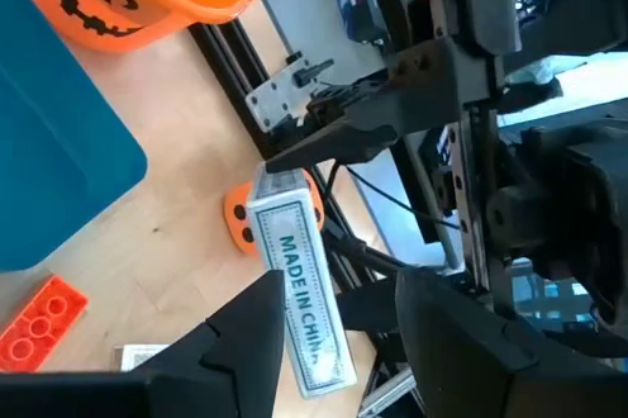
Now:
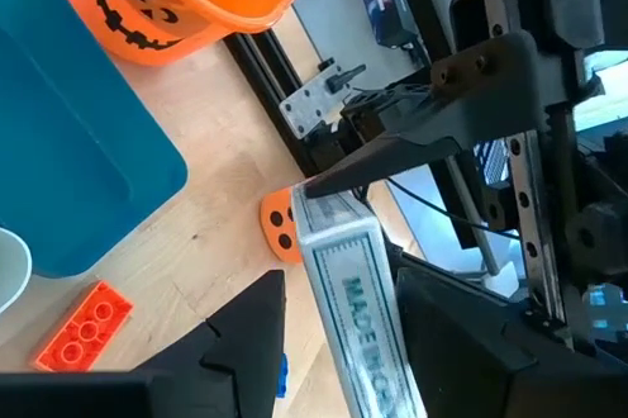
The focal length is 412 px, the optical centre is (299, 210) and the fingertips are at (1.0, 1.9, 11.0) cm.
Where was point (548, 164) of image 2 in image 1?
[478, 152]
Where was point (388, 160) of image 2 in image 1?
[336, 143]
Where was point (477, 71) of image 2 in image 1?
[415, 69]
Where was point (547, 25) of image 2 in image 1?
[471, 33]
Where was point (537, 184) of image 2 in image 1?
[468, 169]
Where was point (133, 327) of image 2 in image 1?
[89, 322]
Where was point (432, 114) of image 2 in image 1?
[374, 105]
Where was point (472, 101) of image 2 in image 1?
[407, 95]
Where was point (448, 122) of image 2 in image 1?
[387, 112]
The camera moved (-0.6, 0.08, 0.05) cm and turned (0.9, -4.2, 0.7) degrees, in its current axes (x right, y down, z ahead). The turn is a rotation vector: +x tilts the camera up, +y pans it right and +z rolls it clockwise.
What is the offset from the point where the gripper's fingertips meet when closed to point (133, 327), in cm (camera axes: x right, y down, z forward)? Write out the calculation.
Match in image 1: (89, 322)
Lens distortion: small
With the camera's turn undone = (89, 322) rotated by (-0.9, 4.2, -0.7) degrees = (126, 327)
Parallax in x = 126 - 133 = -7 px, too small to triangulate
Estimated depth ≈ 32.1 cm
Right of the camera = (x - centre x) * depth / focal length = (133 - 299) * 32.1 / 412 = -12.9 cm
Down from the camera = (y - centre y) * depth / focal length = (327 - 210) * 32.1 / 412 = 9.1 cm
Offset = (right, down, depth) - fingertips = (-12.9, 9.1, 32.1) - (1.0, 1.9, 11.0) = (-13.9, 7.2, 21.1) cm
If I closed now, would that point be between the fingertips? no
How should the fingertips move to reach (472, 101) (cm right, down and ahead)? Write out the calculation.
Match in image 1: (407, 95)
Lens distortion: too large to triangulate
Estimated depth ≈ 12.9 cm
Right of the camera = (x - centre x) * depth / focal length = (472 - 299) * 12.9 / 412 = 5.4 cm
Down from the camera = (y - centre y) * depth / focal length = (101 - 210) * 12.9 / 412 = -3.4 cm
Offset = (right, down, depth) - fingertips = (5.4, -3.4, 12.9) - (1.0, 1.9, 11.0) = (4.4, -5.3, 1.9) cm
If I closed now, would that point be between the fingertips? no
